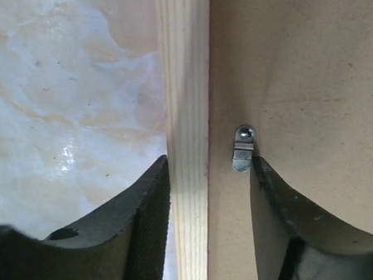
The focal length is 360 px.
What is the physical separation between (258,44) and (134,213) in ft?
0.24

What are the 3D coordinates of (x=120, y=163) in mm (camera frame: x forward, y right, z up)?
(169, -30, -11)

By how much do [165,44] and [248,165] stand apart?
0.221ft

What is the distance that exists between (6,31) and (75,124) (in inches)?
1.75

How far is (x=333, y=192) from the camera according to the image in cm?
16.7

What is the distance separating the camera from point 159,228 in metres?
0.11

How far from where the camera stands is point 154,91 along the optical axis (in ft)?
0.47

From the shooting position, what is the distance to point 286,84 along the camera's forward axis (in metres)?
0.13

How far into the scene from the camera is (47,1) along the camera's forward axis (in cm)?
12.2

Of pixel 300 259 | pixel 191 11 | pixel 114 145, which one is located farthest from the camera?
pixel 114 145

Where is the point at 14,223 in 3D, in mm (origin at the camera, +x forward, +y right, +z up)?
(204, -93, -45)

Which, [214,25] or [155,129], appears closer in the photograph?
[214,25]

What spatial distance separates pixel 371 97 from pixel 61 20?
11.8 cm

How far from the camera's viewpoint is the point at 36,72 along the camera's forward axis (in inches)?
5.53

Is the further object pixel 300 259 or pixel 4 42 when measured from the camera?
pixel 4 42

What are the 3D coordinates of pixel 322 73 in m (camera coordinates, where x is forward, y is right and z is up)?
(0.129, 0.051, 0.025)

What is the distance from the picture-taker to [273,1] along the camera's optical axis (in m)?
0.11

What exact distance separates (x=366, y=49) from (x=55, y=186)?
0.497ft

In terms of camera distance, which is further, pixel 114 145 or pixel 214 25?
pixel 114 145

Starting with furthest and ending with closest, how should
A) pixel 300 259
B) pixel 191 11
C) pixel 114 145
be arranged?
1. pixel 114 145
2. pixel 191 11
3. pixel 300 259

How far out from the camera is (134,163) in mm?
168

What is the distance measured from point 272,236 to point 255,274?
141mm

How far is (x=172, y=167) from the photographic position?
16.5 centimetres
